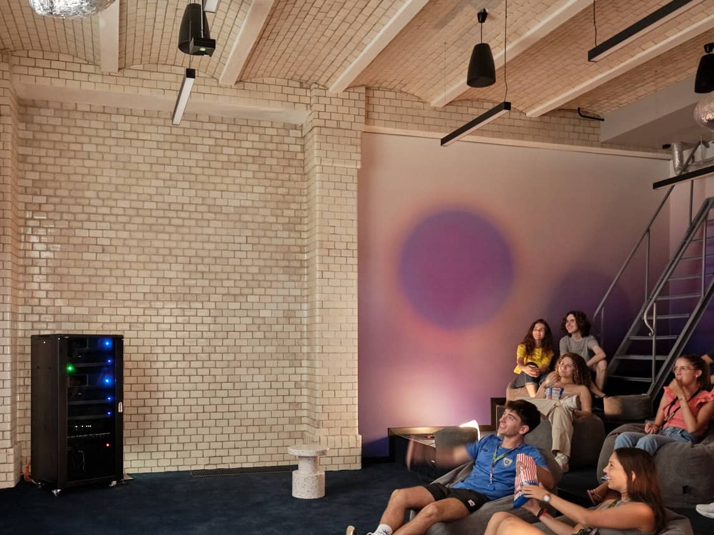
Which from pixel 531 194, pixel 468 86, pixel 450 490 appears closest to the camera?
pixel 450 490

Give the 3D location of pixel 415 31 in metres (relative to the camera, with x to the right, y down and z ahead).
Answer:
(0.50, -2.09, 6.30)

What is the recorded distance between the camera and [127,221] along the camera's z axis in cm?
688

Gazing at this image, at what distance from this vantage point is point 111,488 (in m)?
5.95

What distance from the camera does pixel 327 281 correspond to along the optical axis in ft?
23.4

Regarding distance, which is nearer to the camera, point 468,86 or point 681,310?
point 468,86

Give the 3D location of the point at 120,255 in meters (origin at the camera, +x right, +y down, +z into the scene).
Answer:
(-2.46, -0.12, 6.81)

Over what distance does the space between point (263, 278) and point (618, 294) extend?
14.6 ft

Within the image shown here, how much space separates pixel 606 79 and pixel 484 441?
4.41 m

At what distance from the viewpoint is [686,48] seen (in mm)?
6892

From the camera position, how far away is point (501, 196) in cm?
819

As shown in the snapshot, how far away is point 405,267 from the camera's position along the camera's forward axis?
7.70m

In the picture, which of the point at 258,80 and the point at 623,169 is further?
the point at 623,169

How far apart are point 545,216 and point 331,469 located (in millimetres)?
3989

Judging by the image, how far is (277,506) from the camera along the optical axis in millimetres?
5398

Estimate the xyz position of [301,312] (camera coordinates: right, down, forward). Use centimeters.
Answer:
(-64, 51, 744)

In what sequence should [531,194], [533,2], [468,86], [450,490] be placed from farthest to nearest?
[531,194] > [468,86] > [533,2] > [450,490]

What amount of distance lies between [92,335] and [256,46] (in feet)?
10.1

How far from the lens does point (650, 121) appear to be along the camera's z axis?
25.9ft

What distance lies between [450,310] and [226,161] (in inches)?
119

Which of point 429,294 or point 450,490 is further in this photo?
point 429,294

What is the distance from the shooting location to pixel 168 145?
7.14 meters

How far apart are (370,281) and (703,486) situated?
159 inches
